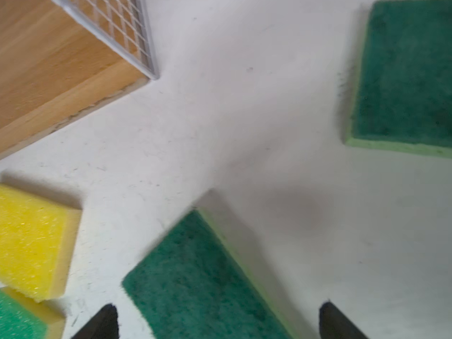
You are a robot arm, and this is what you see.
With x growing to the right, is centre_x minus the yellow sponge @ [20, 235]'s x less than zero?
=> no
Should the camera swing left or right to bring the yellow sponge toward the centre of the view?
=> left
